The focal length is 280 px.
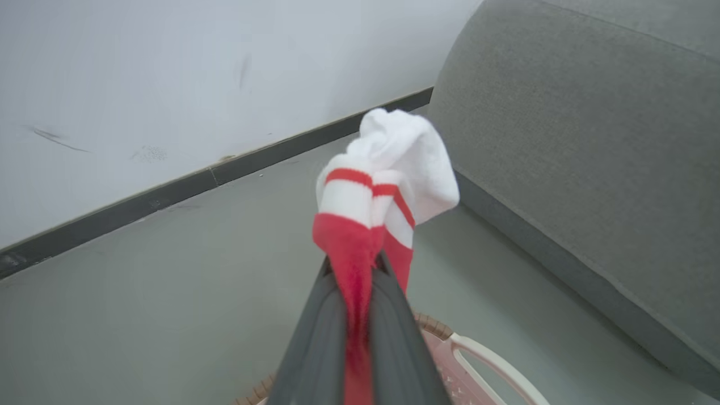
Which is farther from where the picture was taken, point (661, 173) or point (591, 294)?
point (591, 294)

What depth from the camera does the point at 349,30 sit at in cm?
54.5

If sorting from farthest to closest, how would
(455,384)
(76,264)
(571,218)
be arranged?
(76,264) → (571,218) → (455,384)

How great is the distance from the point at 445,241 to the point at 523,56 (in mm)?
321

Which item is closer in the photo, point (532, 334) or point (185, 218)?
point (532, 334)

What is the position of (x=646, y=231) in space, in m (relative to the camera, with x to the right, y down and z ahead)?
(0.305, 0.031, 0.275)

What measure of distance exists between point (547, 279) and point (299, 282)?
437 mm

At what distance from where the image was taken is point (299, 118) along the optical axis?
2.020 ft

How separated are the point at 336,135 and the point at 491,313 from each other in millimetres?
521

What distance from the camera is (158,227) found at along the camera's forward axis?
521 mm

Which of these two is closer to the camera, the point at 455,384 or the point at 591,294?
the point at 455,384

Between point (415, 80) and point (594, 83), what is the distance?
0.516 meters

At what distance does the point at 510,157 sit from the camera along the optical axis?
14.89 inches

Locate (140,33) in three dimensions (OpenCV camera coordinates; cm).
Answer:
(-30.1, -23.4, 37.2)

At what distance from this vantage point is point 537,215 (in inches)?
14.94

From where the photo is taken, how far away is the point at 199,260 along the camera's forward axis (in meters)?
0.481

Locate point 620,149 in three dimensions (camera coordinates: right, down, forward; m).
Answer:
(0.269, -0.055, 0.273)

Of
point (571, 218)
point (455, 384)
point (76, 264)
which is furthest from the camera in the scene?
point (76, 264)

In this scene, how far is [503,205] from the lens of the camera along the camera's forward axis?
42.6 cm

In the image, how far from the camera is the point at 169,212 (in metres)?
0.545

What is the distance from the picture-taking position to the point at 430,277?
47.7cm

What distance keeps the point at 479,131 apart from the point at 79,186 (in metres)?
0.653

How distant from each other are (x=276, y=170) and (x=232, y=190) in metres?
0.103
